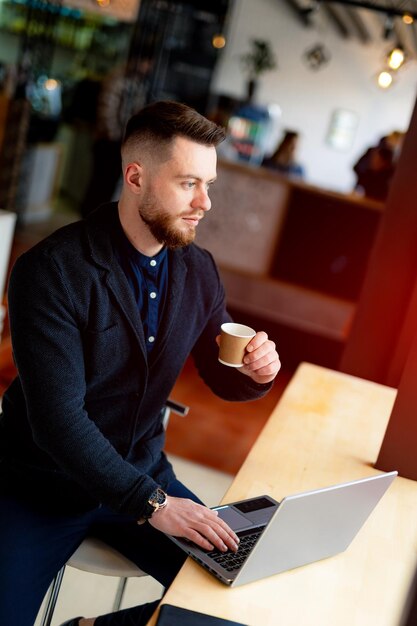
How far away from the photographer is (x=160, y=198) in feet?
5.16

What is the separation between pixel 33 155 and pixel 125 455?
5.87m

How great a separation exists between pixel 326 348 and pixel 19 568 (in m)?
4.28

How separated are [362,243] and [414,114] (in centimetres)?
291

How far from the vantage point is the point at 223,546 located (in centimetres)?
130

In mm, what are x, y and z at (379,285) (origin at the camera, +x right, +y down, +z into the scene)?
(622, -100, 2852)

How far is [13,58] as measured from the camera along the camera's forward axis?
901cm

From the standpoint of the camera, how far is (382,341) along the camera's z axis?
2949 millimetres

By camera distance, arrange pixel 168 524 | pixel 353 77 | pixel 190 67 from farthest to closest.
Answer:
pixel 353 77 → pixel 190 67 → pixel 168 524

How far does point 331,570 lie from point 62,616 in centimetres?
122

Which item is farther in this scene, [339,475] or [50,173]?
[50,173]

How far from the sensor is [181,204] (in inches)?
62.0

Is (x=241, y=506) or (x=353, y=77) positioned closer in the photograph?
(x=241, y=506)

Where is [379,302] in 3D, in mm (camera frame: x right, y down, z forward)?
(630, -39, 2891)

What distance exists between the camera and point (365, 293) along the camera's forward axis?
2.91 m

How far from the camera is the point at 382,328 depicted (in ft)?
9.64

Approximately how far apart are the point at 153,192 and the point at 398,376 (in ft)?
4.79

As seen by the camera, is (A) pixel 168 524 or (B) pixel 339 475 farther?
(B) pixel 339 475

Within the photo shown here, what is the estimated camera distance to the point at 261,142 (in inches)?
416

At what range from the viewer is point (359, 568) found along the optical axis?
1.35 metres

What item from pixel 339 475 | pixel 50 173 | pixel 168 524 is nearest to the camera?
pixel 168 524

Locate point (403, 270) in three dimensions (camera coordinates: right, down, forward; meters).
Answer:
(0.70, -0.15, 2.82)

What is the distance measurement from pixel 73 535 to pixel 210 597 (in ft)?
1.78
